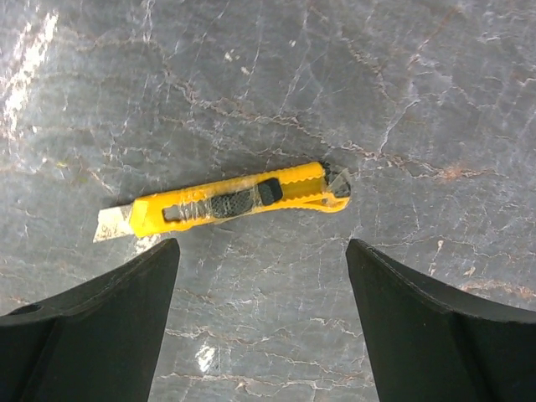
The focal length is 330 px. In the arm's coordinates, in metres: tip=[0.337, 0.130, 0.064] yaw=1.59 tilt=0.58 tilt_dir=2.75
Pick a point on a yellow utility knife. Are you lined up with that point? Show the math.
Yellow utility knife: at (316, 186)
Spot straight below the gripper: (244, 215)
Error right in the picture ≈ 0.044 m
Error up in the picture ≈ 0.012 m
Picture right, in the arm's axes = (cos(yaw), sin(yaw)) = (cos(1.59), sin(1.59)) = (-0.019, 1.000)
Picture up, in the arm's axes = (-sin(yaw), cos(yaw)) = (-1.000, -0.019)
Move = error right × picture right + error up × picture up = 0.044 × (-0.019, 1.000) + 0.012 × (-1.000, -0.019) = (-0.013, 0.044) m
Target = tip + move = (0.337, 0.130) + (-0.013, 0.044) = (0.324, 0.174) m
Length of the move = √((-0.013)² + 0.044²) = 0.046 m
Lined up (within 0.02 m)? 0.046 ≥ 0.02, so no
